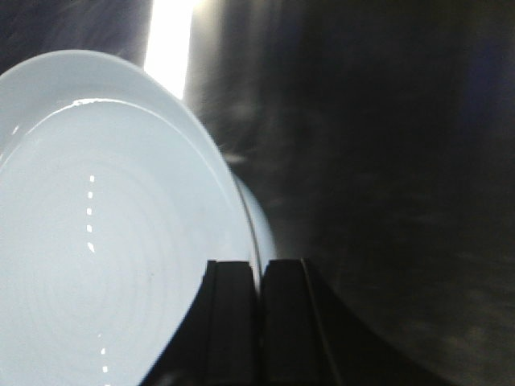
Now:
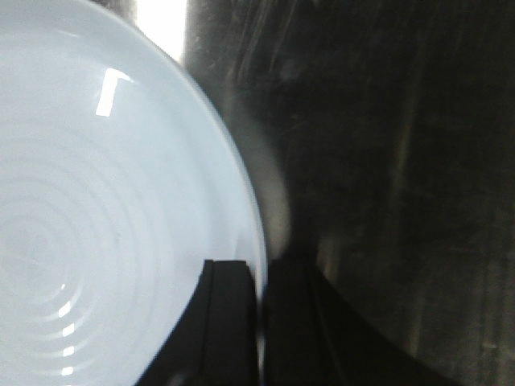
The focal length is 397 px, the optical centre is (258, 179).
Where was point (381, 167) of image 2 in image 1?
[308, 246]
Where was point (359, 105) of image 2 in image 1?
[299, 220]
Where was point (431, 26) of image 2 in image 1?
[328, 192]
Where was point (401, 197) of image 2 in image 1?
[315, 260]
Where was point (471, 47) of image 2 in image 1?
[342, 201]
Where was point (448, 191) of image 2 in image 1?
[334, 258]
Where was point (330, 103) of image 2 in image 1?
[287, 218]
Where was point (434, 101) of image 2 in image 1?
[329, 221]
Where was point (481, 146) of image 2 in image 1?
[346, 240]
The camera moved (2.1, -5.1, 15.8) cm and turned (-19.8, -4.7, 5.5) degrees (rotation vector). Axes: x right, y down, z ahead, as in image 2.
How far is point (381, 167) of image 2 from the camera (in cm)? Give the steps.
In image 1: (308, 246)
Lens distortion: small
Corrected for the turn = (308, 246) rotated by (19.8, 4.7, -5.5) degrees = (342, 101)
Parallax in y = 101 − 167 = -66 px
Pixels from centre = 101 − 179 = -78 px
Depth = (focal length × move down − pixels from centre × move ahead) ÷ parallax = (397 × (-5.1) − (-78) × 15.8) ÷ (-66) = (-2024.7 − (-1232.4)) ÷ (-66) = -792.3 ÷ (-66) = 12.0 cm
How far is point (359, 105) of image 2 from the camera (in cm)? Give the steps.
In image 1: (299, 220)
Lens distortion: small
Corrected for the turn = (299, 220) rotated by (19.8, 4.7, -5.5) degrees = (331, 74)
Parallax in y = 74 − 105 = -31 px
Pixels from centre = 74 − 179 = -105 px
Depth = (focal length × move down − pixels from centre × move ahead) ÷ parallax = (397 × (-5.1) − (-105) × 15.8) ÷ (-31) = (-2024.7 − (-1659)) ÷ (-31) = -365.7 ÷ (-31) = 11.8 cm
